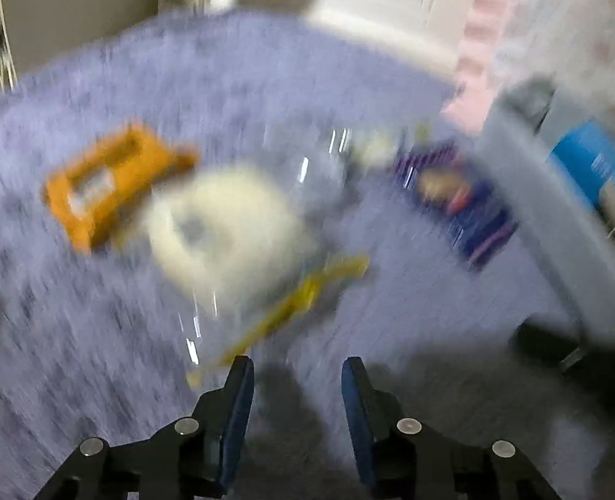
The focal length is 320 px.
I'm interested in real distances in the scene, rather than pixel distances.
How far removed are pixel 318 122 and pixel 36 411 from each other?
0.849ft

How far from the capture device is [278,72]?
28.6cm

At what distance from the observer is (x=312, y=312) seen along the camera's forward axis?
0.474 ft

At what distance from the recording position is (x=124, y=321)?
0.414 feet

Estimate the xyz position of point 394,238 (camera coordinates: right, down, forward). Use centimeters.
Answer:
(4.9, -0.7, 17.8)

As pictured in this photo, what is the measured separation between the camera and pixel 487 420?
0.396 ft

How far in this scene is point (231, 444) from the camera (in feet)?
0.232

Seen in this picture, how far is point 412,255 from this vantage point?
6.79 inches

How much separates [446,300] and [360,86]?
232 mm

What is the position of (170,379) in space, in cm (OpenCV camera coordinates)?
(-5.6, 5.2, 11.5)

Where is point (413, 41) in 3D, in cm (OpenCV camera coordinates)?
(15.5, -30.9, 37.9)

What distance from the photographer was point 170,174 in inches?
7.13

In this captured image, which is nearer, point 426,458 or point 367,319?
point 426,458

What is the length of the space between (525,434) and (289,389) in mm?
126

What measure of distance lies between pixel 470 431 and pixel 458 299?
7.1cm

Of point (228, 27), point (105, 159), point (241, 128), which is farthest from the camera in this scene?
point (228, 27)

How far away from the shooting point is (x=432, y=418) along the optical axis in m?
0.120

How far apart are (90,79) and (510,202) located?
16.39 inches

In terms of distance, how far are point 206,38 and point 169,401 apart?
0.402 m

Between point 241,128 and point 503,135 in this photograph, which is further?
point 241,128

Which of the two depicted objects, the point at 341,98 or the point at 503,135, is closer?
the point at 503,135

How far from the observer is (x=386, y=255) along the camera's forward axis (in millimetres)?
170

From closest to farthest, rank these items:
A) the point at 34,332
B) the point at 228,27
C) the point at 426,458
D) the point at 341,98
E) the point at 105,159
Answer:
1. the point at 426,458
2. the point at 34,332
3. the point at 105,159
4. the point at 341,98
5. the point at 228,27
